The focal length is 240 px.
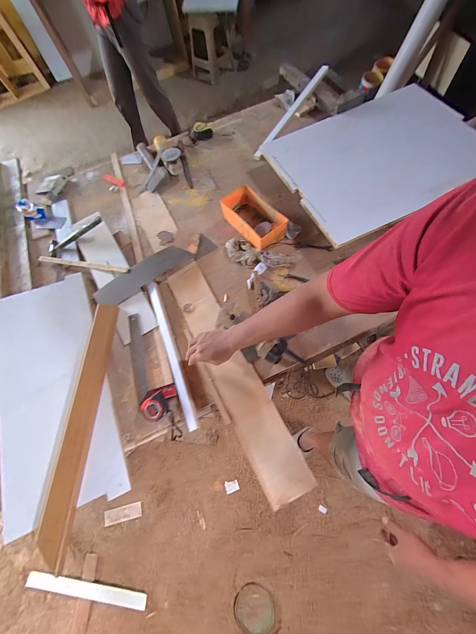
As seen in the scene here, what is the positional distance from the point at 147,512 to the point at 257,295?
51.33 inches

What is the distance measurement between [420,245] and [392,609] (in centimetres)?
162.0

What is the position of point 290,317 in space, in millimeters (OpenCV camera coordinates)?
(112, 1, 499)

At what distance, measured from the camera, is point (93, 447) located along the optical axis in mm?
661

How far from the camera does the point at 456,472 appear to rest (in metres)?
0.252

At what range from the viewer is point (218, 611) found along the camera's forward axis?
1065 mm

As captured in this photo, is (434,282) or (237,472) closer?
(434,282)

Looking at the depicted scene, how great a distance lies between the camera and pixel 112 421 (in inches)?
27.13

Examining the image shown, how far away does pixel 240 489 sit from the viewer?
1.246 metres

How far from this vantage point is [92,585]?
1.131 meters

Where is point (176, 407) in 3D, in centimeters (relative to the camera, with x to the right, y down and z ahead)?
(-17.9, 26.3, 68.6)

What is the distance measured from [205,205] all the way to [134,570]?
1.721 meters

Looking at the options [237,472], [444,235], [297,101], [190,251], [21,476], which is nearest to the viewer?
[444,235]

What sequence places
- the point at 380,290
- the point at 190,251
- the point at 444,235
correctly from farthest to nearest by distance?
the point at 190,251 → the point at 380,290 → the point at 444,235

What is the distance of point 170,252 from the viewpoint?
86.4 cm

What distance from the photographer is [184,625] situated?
41.77 inches

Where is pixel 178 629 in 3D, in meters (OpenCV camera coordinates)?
(-0.269, 1.404, 1.062)

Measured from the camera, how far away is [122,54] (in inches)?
61.55

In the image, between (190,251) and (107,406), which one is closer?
(107,406)

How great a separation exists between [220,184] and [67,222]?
663 millimetres

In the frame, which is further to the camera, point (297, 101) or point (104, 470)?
point (297, 101)

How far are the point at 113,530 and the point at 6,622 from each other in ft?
1.871

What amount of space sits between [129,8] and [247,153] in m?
1.404
